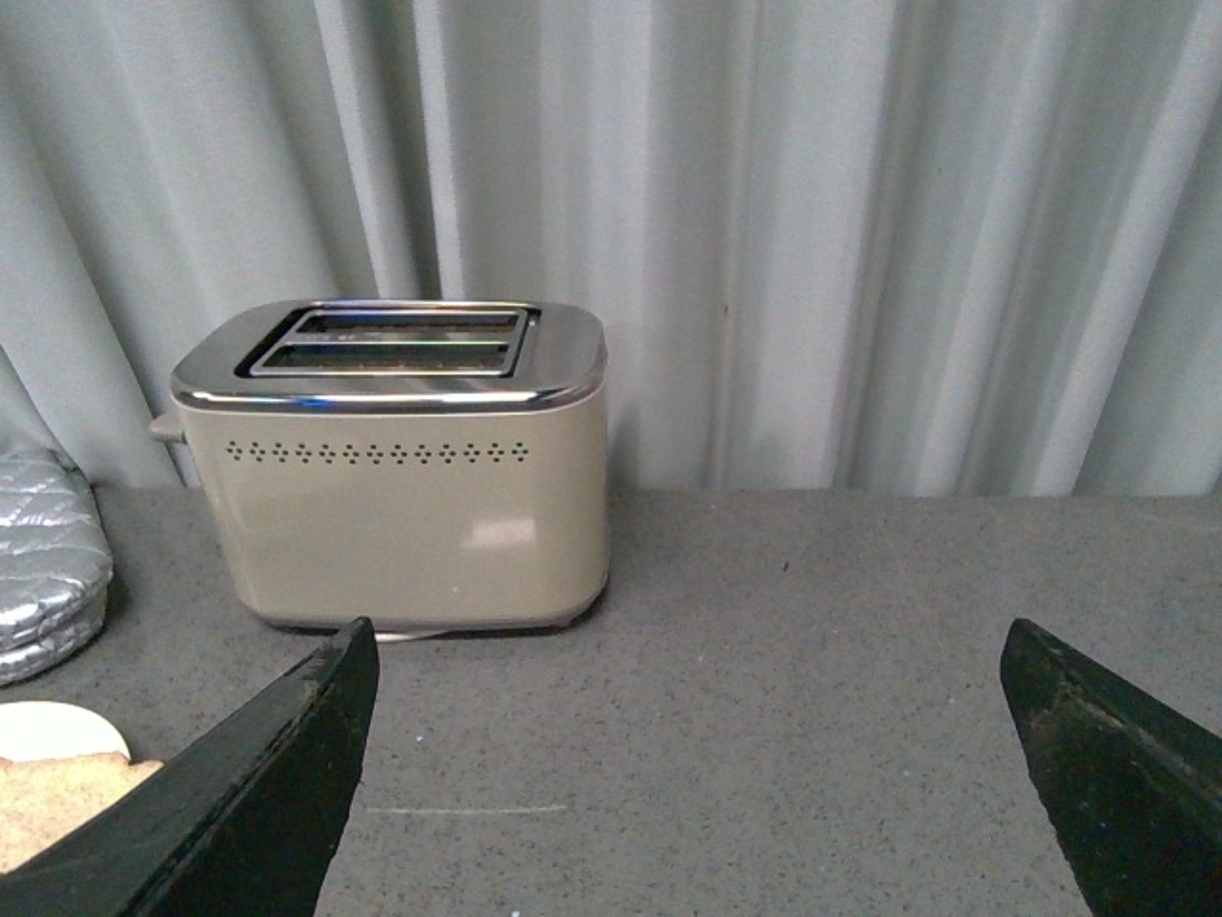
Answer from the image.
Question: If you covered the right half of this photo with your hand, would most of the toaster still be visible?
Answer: yes

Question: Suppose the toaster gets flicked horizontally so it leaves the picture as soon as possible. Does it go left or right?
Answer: left

